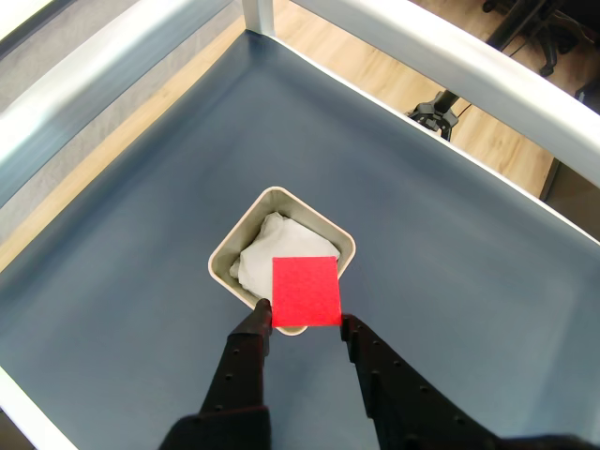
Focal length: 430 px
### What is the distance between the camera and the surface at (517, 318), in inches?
Roughly 10.9in

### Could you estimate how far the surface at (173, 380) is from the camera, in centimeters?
Roughly 25.5cm

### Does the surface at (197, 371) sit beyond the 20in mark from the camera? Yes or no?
No

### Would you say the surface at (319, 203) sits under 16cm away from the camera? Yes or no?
No

